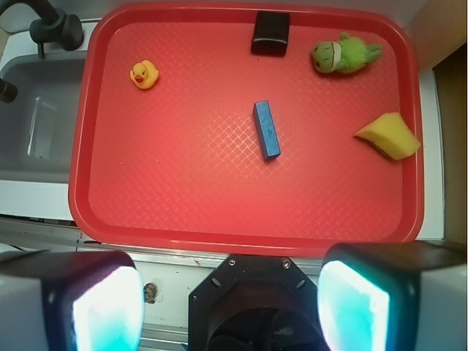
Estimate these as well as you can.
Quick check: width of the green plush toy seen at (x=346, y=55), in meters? 0.065 meters
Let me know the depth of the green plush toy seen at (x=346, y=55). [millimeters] 262 millimeters
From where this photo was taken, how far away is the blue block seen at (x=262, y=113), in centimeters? 26.6 centimeters
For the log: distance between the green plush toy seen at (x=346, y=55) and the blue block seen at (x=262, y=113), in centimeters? 11.9 centimeters
